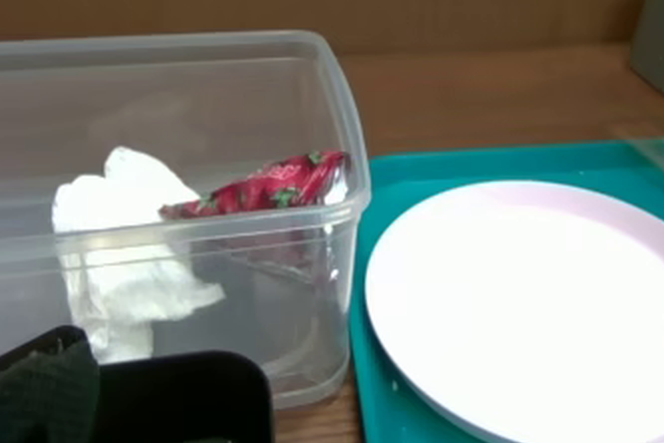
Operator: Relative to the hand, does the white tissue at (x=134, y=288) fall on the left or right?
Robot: left
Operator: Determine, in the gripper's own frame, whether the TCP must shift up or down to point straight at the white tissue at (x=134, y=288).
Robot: down
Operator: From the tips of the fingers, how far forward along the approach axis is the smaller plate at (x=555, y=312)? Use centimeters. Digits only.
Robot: 18.7
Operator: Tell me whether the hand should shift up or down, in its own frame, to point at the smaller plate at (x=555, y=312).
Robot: down
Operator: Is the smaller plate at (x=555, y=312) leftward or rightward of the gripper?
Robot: right
